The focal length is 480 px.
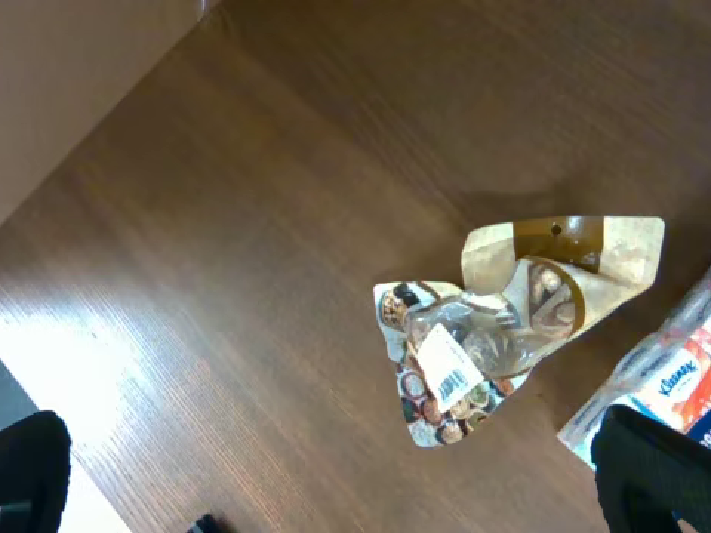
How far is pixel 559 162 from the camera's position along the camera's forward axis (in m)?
0.411

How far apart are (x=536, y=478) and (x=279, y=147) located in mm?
357

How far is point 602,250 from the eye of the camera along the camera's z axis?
35.4 centimetres

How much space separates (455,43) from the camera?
447 mm

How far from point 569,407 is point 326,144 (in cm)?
30.4

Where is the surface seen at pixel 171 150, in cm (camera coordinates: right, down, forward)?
(-18.1, -11.4, 47.0)

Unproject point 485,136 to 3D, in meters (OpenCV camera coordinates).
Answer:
(0.114, -0.115, 0.425)

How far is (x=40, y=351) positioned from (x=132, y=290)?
10.7 centimetres

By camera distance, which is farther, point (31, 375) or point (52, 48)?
point (31, 375)

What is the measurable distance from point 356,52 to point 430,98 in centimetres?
8.7

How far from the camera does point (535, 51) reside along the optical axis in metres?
0.434

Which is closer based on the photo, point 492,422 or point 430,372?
point 430,372

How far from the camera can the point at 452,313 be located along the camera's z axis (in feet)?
1.139

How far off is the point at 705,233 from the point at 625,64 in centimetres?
16.1

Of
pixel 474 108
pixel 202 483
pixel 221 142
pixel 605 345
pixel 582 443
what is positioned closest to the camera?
pixel 582 443

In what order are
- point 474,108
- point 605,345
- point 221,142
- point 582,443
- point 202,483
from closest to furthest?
point 582,443
point 605,345
point 202,483
point 474,108
point 221,142

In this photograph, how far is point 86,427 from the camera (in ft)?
1.409

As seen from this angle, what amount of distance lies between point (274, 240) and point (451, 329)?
7.20 inches

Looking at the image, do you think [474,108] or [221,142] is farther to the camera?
[221,142]

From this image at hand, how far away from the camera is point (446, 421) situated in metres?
0.320

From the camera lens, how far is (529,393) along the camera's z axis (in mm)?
380

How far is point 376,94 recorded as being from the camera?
44.9 centimetres

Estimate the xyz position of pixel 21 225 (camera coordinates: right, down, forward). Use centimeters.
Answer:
(-33.7, -4.1, 48.0)
